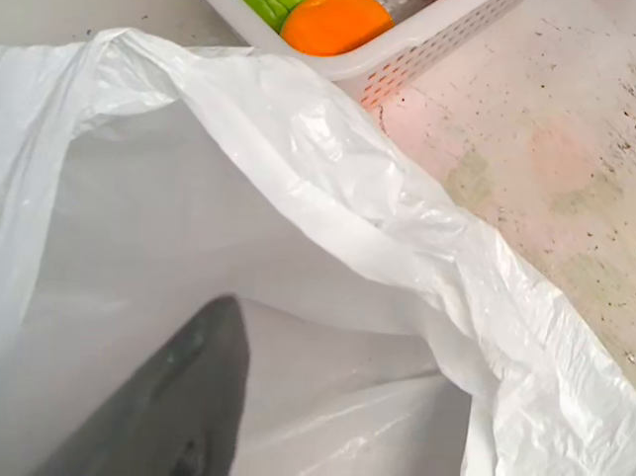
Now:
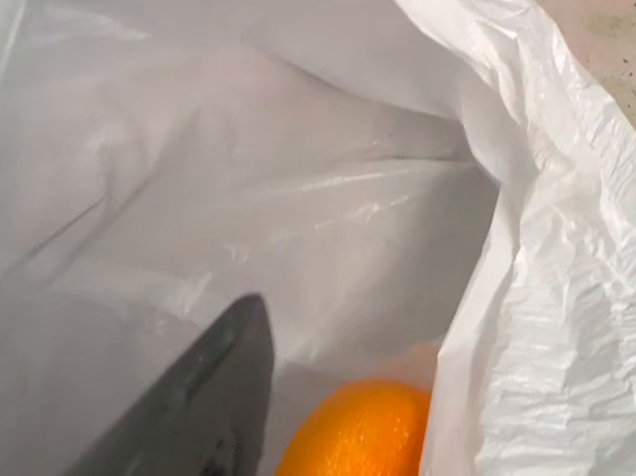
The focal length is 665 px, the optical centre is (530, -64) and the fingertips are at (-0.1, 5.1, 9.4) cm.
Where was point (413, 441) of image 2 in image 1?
out of view
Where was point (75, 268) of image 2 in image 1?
out of view
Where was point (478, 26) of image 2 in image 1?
[418, 257]
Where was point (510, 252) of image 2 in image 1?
[490, 465]
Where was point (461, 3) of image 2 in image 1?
[400, 240]
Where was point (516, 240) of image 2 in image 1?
[494, 451]
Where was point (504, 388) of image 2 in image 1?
out of view
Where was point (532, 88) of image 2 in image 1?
[476, 305]
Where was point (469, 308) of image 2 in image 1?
out of view
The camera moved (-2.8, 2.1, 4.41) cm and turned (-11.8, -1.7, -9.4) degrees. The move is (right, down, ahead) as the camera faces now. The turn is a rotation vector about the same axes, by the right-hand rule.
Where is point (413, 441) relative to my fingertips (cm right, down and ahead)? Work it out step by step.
Same point in image 1: out of view, so can't triangulate
Estimated depth: about 21.3 cm
Right of the camera: about -3.7 cm
Down from the camera: about 15.0 cm
From the fingertips = (right, down, depth) - fingertips = (-3.7, 15.0, 21.3) - (-0.1, 5.1, 9.4) = (-3.6, 9.9, 11.9) cm
If I closed now, would that point be between the fingertips? no
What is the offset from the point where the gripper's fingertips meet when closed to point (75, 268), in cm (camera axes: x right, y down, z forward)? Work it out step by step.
Same point in image 1: out of view, so can't triangulate
Estimated depth: about 26.4 cm
Right of the camera: about -18.0 cm
Down from the camera: about 12.2 cm
From the fingertips = (right, down, depth) - fingertips = (-18.0, 12.2, 26.4) - (-0.1, 5.1, 9.4) = (-17.9, 7.1, 17.0) cm
If I closed now, would that point be between the fingertips? no
